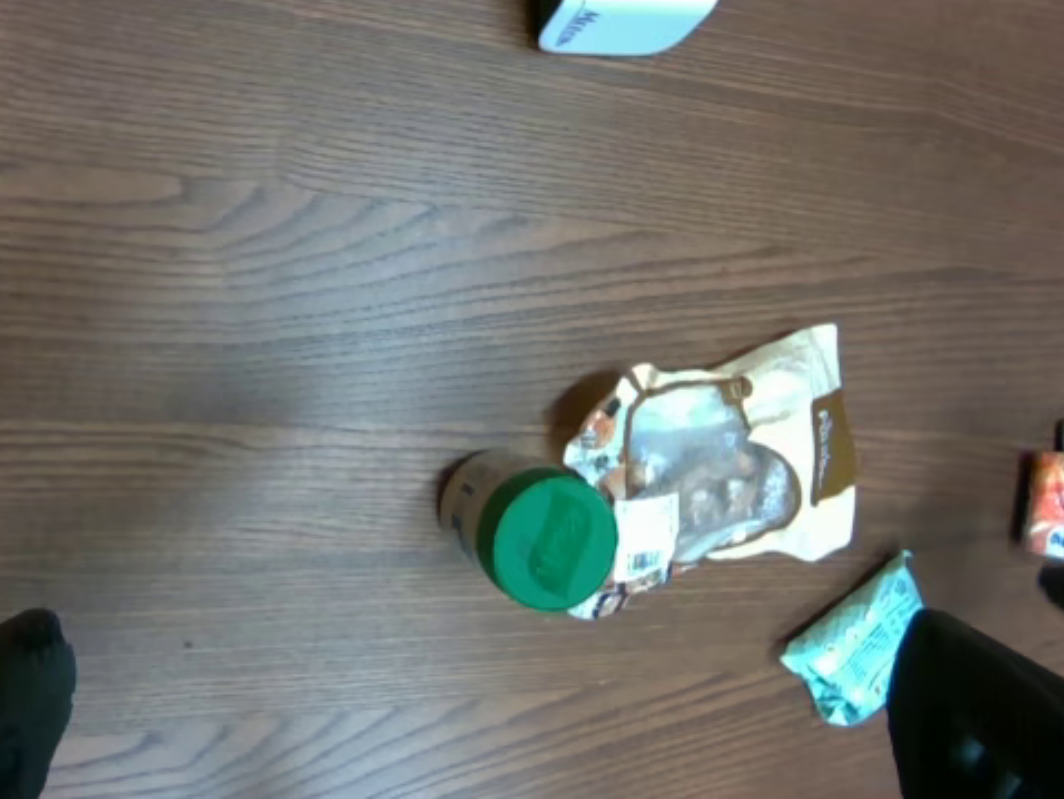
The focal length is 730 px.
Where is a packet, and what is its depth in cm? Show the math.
Pixel: (840, 655)
Edges: (813, 693), (920, 606)
Size in the image = sqrt((920 - 813)^2 + (693 - 606)^2) = 138 px
Actual size: about 9.9 cm
Depth = focal length * actual size / size in the image = 730 * 9.9 / 138 = 52.4 cm
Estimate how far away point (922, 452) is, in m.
0.517
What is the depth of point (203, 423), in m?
0.369
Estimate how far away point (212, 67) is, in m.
0.356
